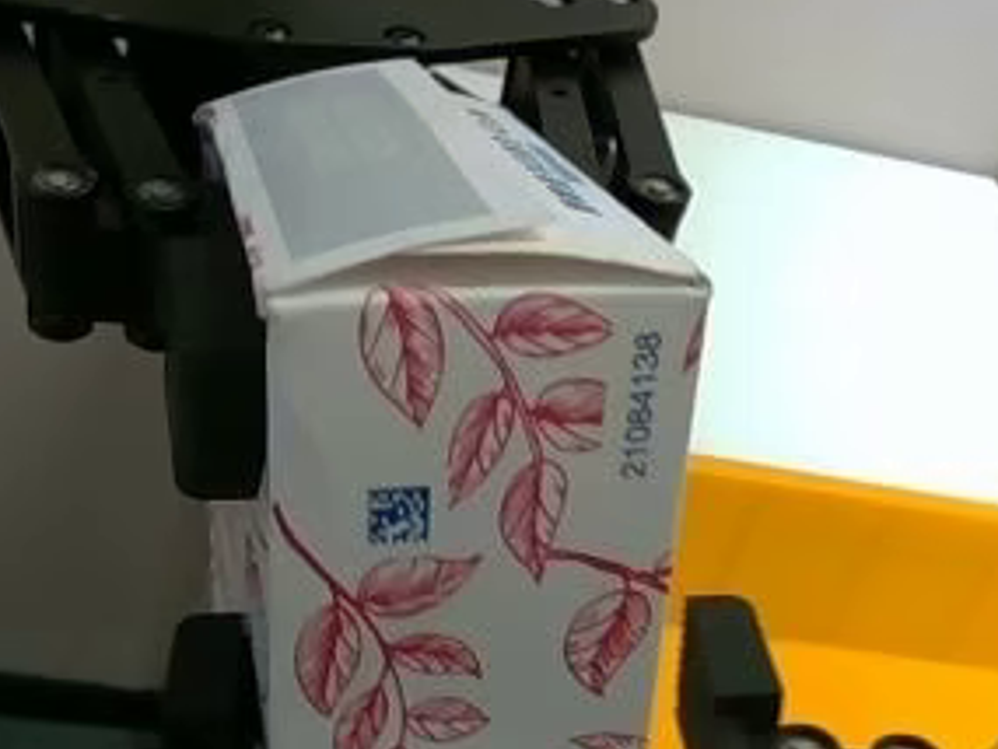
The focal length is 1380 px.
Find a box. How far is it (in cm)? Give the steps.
Pixel: (470, 617)
Edge pixels: (257, 522), (680, 492)
Span in pixels = sqrt((680 - 257)^2 + (522 - 492)^2) = 424 px
True span ≈ 3.8 cm
Distance = focal length * true span / span in pixels = 1380 * 3.8 / 424 = 12.4 cm
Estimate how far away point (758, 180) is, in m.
0.83
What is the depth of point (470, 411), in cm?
11.8
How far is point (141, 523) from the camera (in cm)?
108.9
